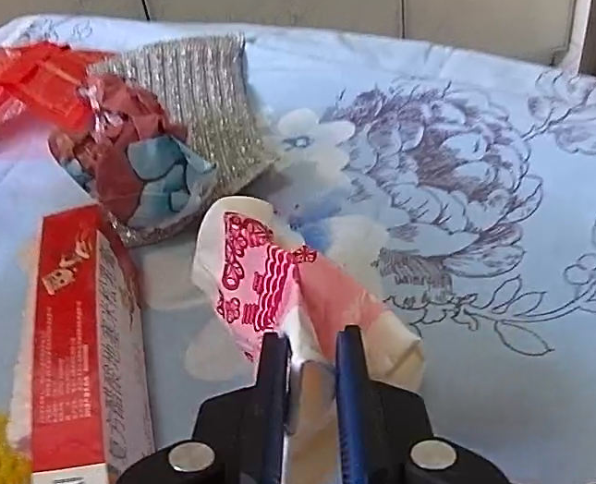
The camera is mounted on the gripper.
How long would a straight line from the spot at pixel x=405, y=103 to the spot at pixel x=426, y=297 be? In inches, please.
Around 4.0 in.
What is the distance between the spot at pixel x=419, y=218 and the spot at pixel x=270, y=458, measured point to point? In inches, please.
Around 6.3 in.
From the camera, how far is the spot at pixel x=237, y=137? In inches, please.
Around 10.3 in.
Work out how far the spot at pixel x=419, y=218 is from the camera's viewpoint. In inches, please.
Around 9.1 in.
